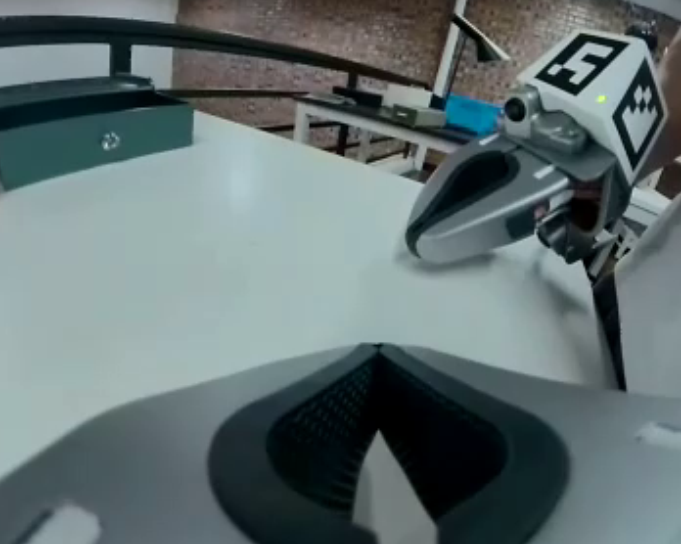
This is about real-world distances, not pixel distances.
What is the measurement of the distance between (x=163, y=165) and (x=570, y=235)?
1.306ft

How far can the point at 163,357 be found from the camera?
0.438ft

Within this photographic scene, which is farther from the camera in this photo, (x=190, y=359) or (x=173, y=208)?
(x=173, y=208)

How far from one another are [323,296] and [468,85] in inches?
124.03

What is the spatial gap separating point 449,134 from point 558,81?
100.8 cm

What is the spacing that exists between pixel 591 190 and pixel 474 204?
0.073 meters

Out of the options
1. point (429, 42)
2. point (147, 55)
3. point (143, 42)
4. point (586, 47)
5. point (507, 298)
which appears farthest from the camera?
point (147, 55)

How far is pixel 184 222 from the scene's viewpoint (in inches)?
8.77

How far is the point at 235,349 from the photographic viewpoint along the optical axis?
5.76 inches

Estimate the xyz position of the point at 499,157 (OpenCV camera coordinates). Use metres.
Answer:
(0.111, -0.076, 0.175)

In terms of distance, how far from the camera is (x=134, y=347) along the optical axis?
0.133 metres

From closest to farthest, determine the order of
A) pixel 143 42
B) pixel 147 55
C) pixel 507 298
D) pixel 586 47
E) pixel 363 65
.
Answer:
pixel 586 47
pixel 507 298
pixel 143 42
pixel 363 65
pixel 147 55

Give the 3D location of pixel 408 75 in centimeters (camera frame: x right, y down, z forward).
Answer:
(70.7, -211.2, 265.9)

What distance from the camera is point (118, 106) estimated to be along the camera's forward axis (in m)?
0.334

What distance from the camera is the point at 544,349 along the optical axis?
0.562 ft

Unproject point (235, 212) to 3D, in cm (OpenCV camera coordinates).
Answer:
(-9.2, -4.9, 24.9)

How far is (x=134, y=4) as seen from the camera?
316.5 cm

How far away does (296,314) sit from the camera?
172 millimetres

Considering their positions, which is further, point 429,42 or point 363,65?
point 429,42

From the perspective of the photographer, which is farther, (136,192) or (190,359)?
(136,192)

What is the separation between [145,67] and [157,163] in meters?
6.017

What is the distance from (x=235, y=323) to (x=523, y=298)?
20.6 cm

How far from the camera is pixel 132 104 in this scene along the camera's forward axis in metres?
0.350
